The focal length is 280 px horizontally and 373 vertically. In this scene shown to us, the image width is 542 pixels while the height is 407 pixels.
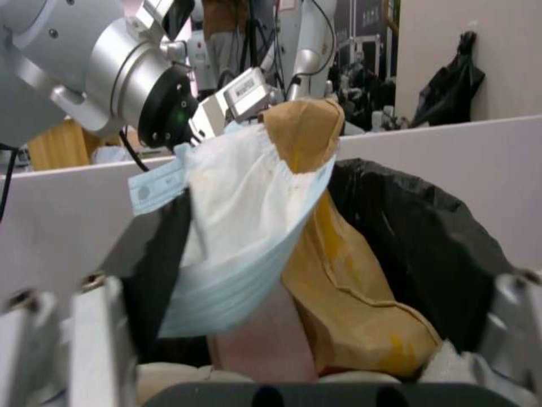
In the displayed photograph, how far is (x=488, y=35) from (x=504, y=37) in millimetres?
72

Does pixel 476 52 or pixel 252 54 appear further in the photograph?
pixel 252 54

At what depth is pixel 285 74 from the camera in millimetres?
1109

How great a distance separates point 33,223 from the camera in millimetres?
530

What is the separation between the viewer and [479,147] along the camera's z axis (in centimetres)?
62.2

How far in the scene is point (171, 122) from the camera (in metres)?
0.245

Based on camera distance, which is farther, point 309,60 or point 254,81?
point 309,60

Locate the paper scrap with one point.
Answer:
(339, 293)

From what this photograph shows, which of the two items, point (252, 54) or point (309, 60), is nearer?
point (309, 60)

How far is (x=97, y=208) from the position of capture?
1.775 ft

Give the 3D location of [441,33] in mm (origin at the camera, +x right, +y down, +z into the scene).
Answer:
(835, -612, 1342)

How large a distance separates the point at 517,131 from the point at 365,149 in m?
0.370

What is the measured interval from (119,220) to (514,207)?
90.9cm

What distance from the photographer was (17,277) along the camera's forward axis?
0.550 metres

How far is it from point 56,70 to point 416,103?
173.0cm

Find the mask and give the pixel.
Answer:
[243, 225]

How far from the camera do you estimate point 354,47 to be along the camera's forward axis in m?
2.181

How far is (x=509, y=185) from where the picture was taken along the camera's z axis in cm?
65.5

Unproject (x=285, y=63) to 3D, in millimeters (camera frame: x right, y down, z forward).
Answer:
(58, -412, 1104)
